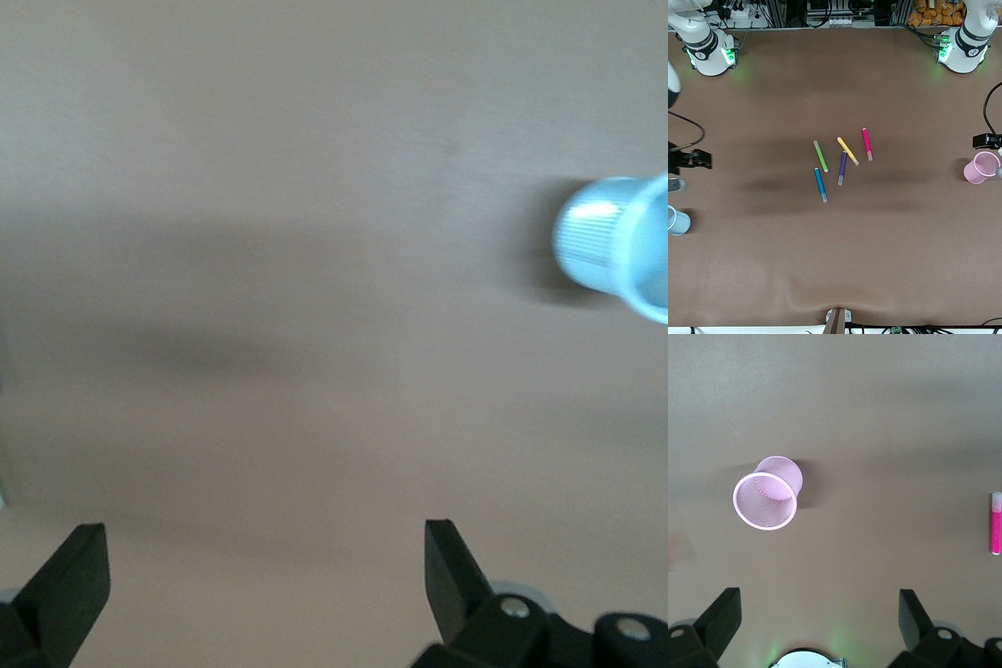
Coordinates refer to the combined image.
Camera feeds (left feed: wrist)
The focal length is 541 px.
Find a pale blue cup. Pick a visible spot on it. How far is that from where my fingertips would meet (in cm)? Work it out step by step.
Where the fingertips would meet: at (266, 532), depth ≈ 16.4 cm
Pale blue cup: at (590, 236), depth ≈ 33.4 cm
Ahead = object depth − fingertip depth = 33.4 − 16.4 = 17.0 cm
Right of the fingertips ≈ 19.1 cm
Down from the fingertips ≈ -12.2 cm
Straight-line distance = √(ahead² + right² + down²) = √(17.0² + 19.1² + (-12.2)²) = 28.3 cm
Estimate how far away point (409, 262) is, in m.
0.405
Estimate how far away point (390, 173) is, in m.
0.391
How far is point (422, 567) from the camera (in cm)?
46.3
